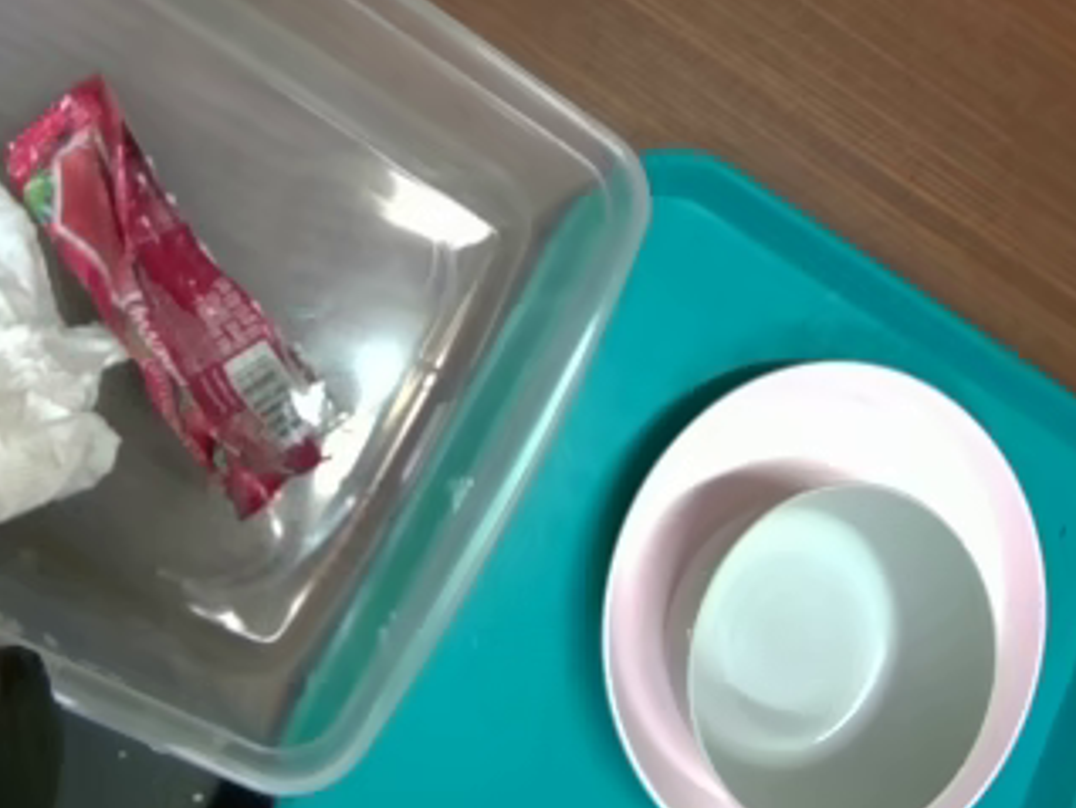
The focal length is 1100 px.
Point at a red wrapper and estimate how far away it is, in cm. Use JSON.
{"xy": [228, 380], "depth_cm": 32.1}
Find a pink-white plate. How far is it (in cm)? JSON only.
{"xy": [830, 424], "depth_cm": 41.5}
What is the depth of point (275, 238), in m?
0.360
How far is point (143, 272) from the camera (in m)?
0.319
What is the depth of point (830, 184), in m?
0.437
